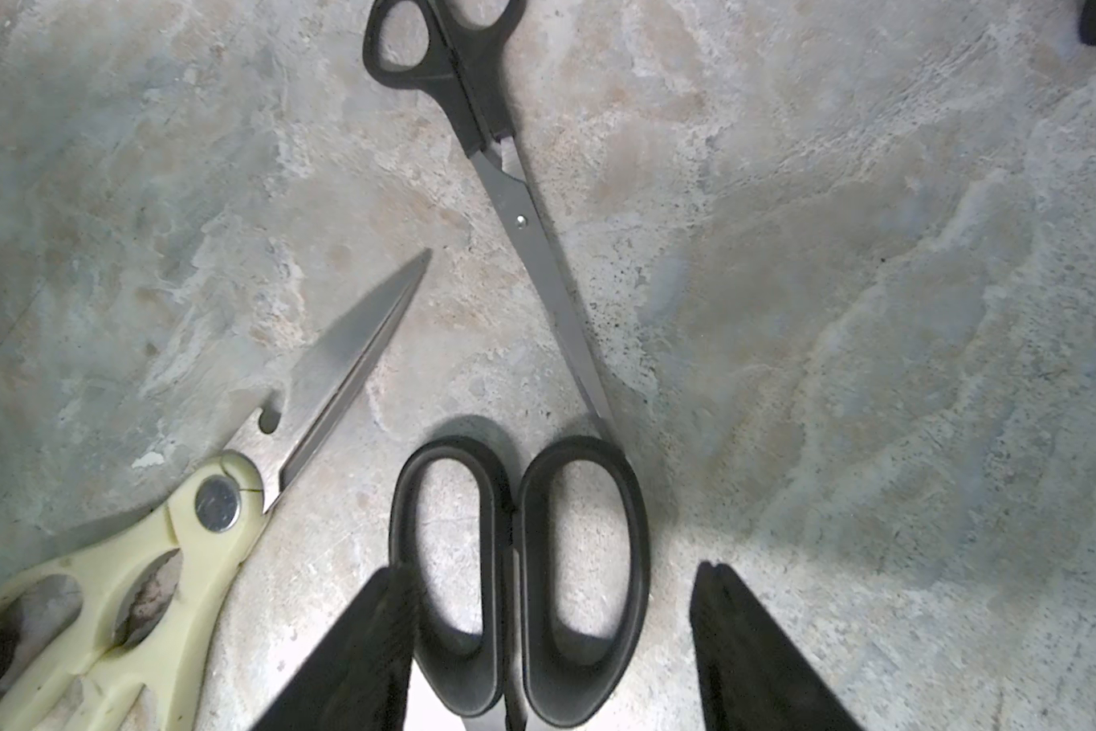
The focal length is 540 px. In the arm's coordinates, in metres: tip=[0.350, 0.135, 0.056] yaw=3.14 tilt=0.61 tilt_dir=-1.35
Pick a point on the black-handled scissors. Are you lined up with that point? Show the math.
Black-handled scissors: pixel (462, 663)
Where the gripper would land, going straight down: (575, 510)
Gap right in the image ≈ -0.031 m
Gap up in the image ≈ -0.037 m
Image right, in the arm's axes = (cos(yaw), sin(yaw)) = (cos(3.14), sin(3.14)) = (-1.000, 0.002)
Image up, in the arm's axes = (-sin(yaw), cos(yaw)) = (-0.002, -1.000)
Move = gap right · image right + gap up · image up = -0.031 · (-1.000, 0.002) + (-0.037) · (-0.002, -1.000) = (0.031, 0.037) m
Target = tip + move = (0.350, 0.135) + (0.031, 0.037) = (0.381, 0.172) m
Length of the move = √(0.031² + 0.037²) = 0.048 m
Lined up (within 0.02 m)? 0.048 ≥ 0.02, so no
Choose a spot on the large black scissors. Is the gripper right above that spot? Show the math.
Large black scissors: pixel (458, 74)
Where the gripper would land, going straight down: (575, 510)
Gap right in the image ≈ -0.035 m
Gap up in the image ≈ 0.119 m
Image right, in the arm's axes = (cos(yaw), sin(yaw)) = (cos(3.14), sin(3.14)) = (-1.000, 0.002)
Image up, in the arm's axes = (-sin(yaw), cos(yaw)) = (-0.002, -1.000)
Move = gap right · image right + gap up · image up = -0.035 · (-1.000, 0.002) + 0.119 · (-0.002, -1.000) = (0.035, -0.119) m
Target = tip + move = (0.350, 0.135) + (0.035, -0.119) = (0.385, 0.016) m
Length of the move = √(0.035² + (-0.119)²) = 0.124 m
Lined up (within 0.02 m)? 0.124 ≥ 0.02, so no
